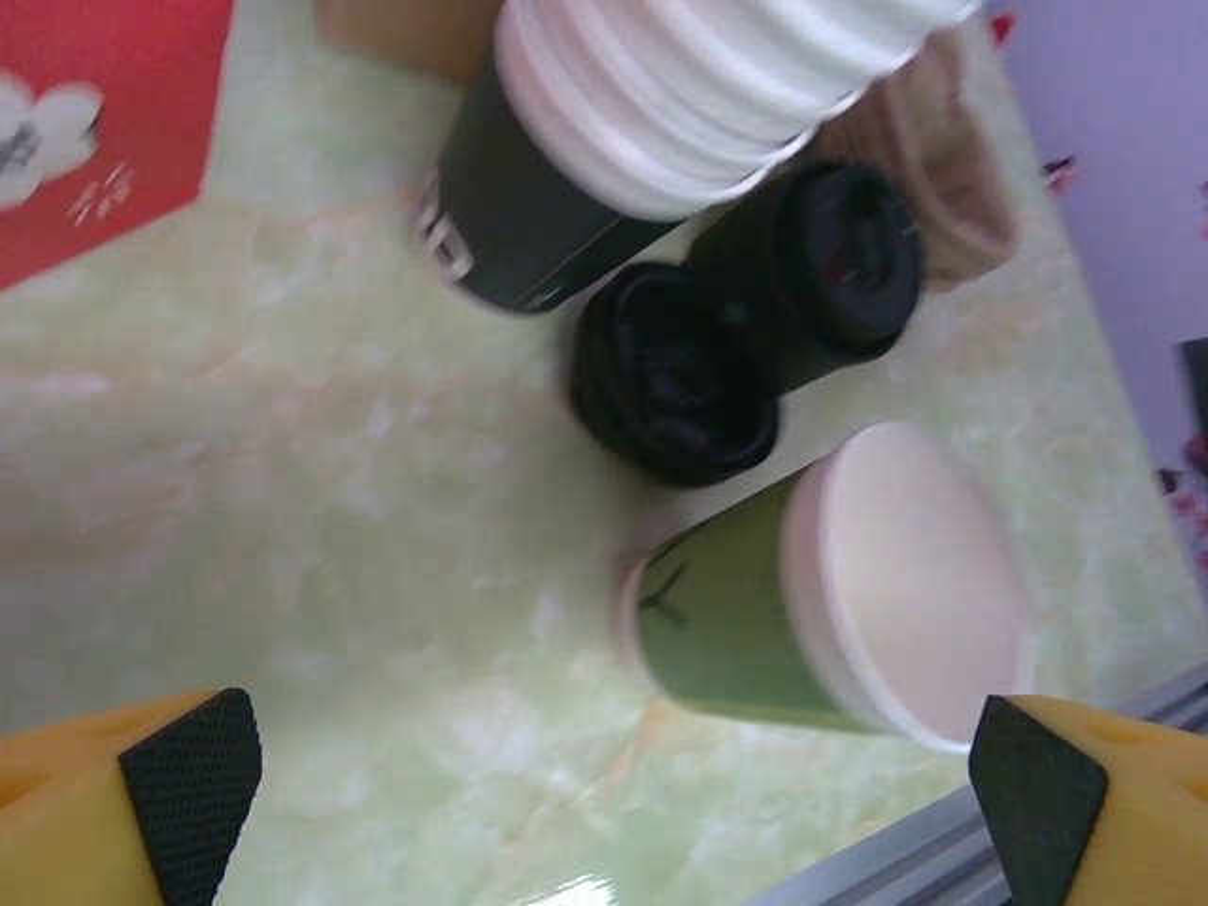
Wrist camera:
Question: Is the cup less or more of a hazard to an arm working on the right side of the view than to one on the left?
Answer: more

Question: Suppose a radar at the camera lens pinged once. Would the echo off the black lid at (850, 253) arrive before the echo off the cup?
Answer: no

